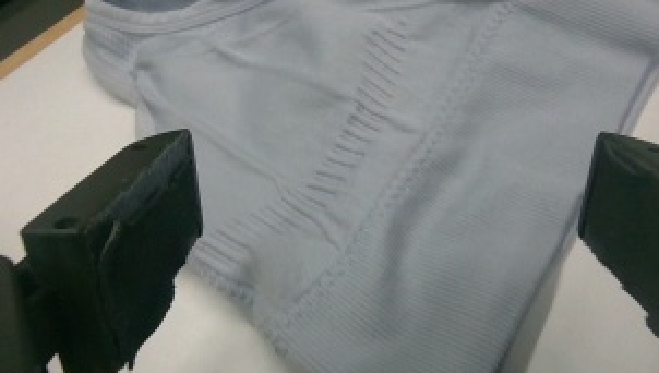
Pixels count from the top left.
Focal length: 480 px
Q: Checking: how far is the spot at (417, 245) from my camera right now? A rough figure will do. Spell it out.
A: sixteen centimetres
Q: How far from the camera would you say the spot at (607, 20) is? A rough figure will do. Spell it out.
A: nineteen centimetres
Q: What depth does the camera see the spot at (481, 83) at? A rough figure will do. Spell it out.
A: twenty centimetres
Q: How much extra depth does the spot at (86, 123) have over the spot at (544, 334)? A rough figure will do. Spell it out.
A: fifteen centimetres
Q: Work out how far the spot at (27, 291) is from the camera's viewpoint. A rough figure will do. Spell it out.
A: seven centimetres
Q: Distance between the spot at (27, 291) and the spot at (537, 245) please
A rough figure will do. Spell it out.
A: thirteen centimetres
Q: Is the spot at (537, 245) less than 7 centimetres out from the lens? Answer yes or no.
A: no
